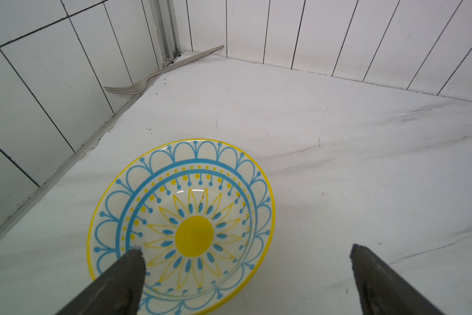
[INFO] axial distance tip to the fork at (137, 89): 28 centimetres.
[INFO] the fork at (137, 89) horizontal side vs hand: Left.
